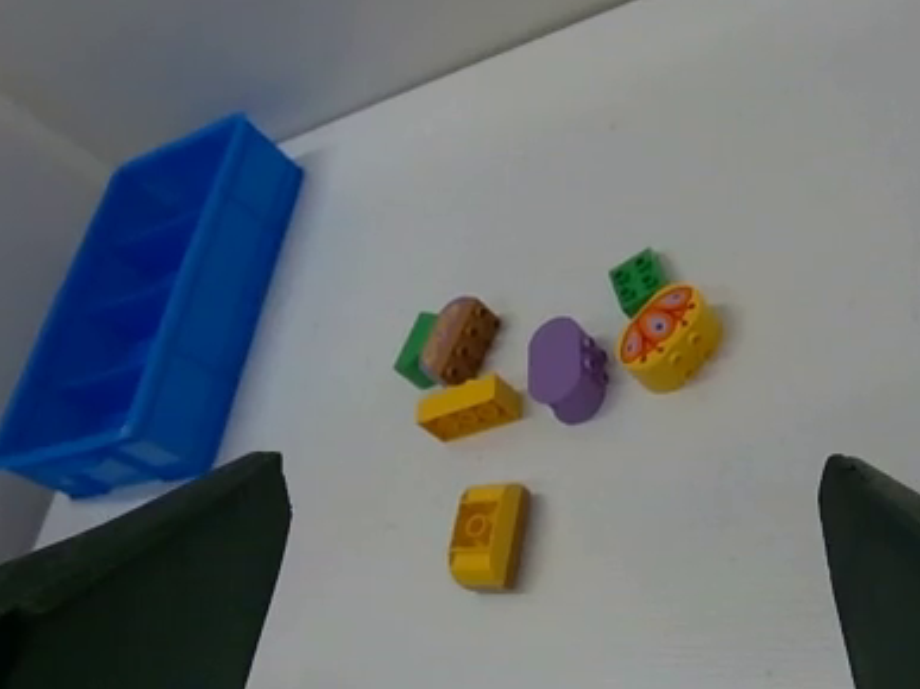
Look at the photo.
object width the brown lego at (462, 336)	4.0 centimetres.
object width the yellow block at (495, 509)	4.1 centimetres.
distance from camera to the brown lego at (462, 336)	64.6 centimetres.
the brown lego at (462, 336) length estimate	6.2 centimetres.
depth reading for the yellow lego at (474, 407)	60.5 centimetres.
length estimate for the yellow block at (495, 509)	6.2 centimetres.
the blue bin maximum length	36.6 centimetres.
